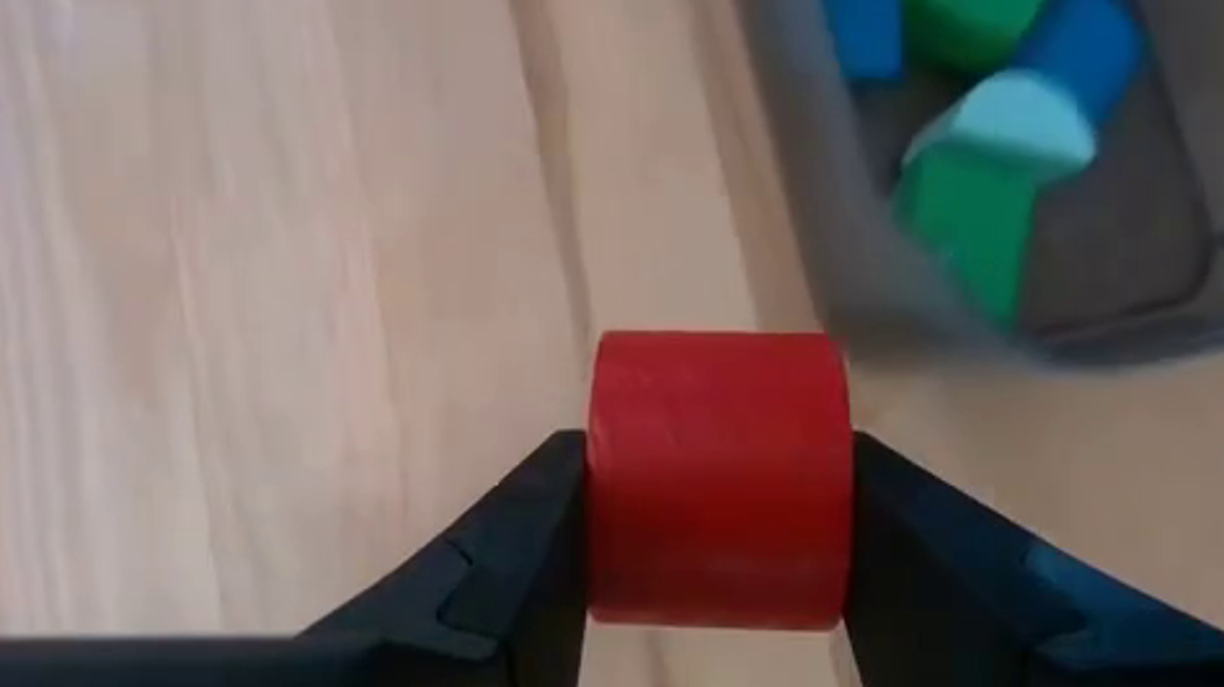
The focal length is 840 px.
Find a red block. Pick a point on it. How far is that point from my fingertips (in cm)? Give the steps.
Where the fingertips would meet: pixel (707, 485), depth ≈ 11.0 cm
Red block: pixel (716, 409), depth ≈ 9.4 cm
Ahead = object depth - fingertip depth = 9.4 - 11.0 = -1.6 cm
Right of the fingertips ≈ 0.0 cm
Down from the fingertips ≈ -1.1 cm
Straight-line distance = √(ahead² + right² + down²) = √((-1.6)² + 0.0² + (-1.1)²) = 1.9 cm
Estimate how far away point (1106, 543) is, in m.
0.22
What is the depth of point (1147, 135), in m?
0.24
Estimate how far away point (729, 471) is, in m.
0.09
